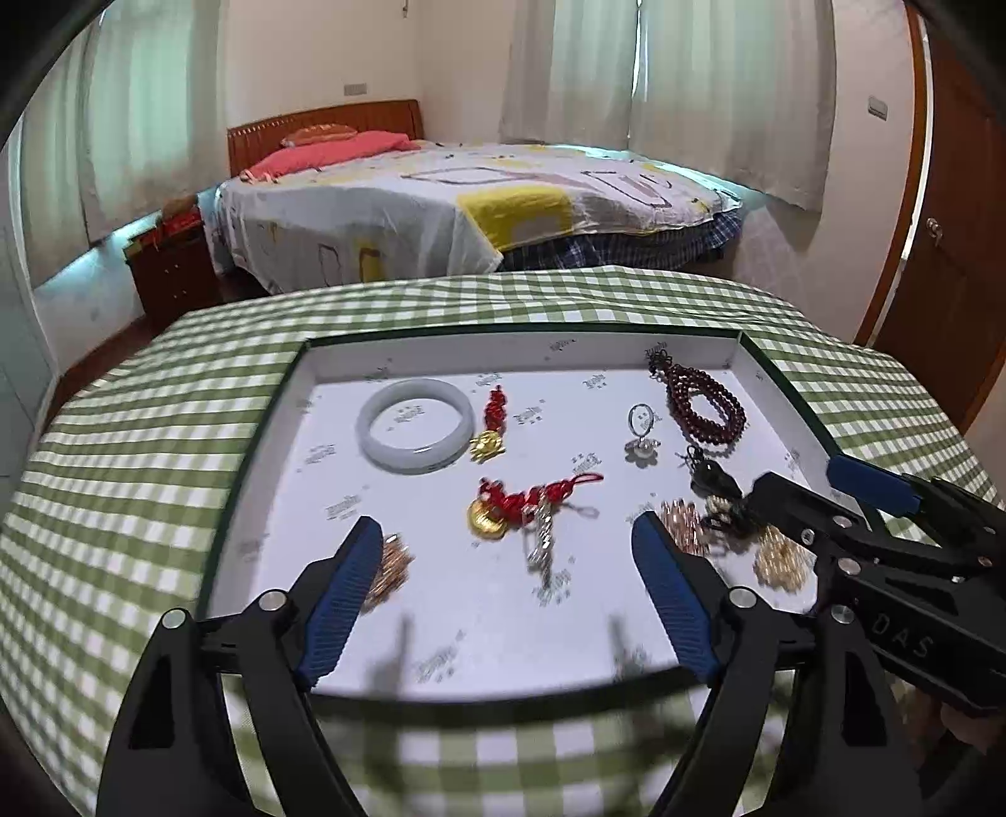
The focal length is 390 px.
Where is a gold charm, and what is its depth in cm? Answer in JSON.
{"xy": [483, 526], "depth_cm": 17.4}
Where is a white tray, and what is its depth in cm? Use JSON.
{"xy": [473, 628], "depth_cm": 14.1}
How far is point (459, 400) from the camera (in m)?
0.231
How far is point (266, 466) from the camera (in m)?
0.176
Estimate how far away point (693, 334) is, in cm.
26.4
